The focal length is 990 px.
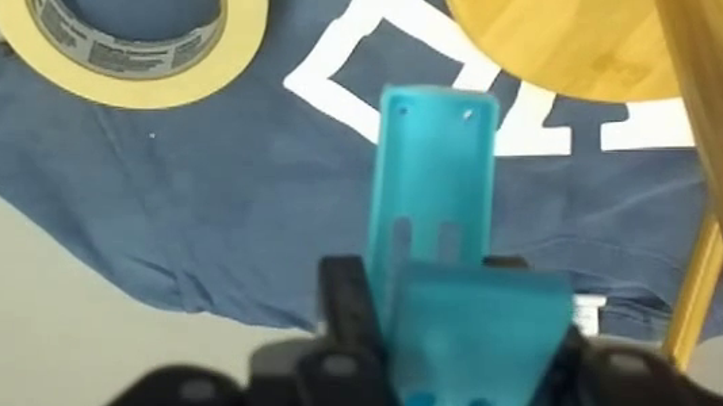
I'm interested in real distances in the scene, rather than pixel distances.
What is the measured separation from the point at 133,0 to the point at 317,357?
0.318m

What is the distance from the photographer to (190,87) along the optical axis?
420 millimetres

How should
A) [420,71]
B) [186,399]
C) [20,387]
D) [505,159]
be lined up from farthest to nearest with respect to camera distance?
[20,387] > [505,159] > [420,71] > [186,399]

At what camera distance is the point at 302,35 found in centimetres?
42.8

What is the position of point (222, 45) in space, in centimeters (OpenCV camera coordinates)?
(-5.7, -6.5, 40.4)

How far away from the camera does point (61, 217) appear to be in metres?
0.516

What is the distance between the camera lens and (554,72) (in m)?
0.423

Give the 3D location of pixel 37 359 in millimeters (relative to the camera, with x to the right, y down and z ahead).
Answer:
(-218, 105, 647)

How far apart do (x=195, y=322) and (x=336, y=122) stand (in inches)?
7.92

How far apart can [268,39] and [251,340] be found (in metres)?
0.245

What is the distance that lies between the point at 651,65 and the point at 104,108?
0.241 m

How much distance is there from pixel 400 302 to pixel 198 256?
41.0 centimetres

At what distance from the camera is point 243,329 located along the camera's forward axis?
0.608 m

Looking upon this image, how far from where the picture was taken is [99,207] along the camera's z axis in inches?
20.15

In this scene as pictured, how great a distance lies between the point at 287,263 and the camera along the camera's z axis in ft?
1.780

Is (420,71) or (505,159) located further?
(505,159)

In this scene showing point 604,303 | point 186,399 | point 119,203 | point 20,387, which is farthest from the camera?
point 20,387

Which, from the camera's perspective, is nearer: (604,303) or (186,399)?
(186,399)

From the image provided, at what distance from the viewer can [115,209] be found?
20.15 inches

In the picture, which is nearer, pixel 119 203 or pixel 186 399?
pixel 186 399

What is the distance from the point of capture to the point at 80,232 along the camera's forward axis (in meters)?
0.527

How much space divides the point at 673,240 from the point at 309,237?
0.588 ft

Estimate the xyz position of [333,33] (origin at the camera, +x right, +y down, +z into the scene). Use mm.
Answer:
(-13, -73, 426)
